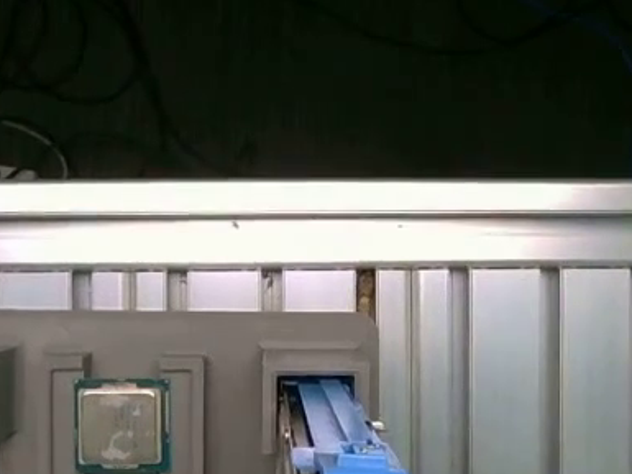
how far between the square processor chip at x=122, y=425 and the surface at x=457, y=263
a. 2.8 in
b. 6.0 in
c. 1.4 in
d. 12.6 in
b
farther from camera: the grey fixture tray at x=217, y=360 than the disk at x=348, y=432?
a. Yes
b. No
a
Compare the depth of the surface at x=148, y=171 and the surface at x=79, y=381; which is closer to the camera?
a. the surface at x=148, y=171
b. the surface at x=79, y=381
b
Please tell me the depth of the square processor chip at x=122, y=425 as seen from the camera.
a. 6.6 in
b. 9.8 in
b
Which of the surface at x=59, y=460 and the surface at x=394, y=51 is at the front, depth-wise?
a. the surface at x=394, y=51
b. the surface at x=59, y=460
b
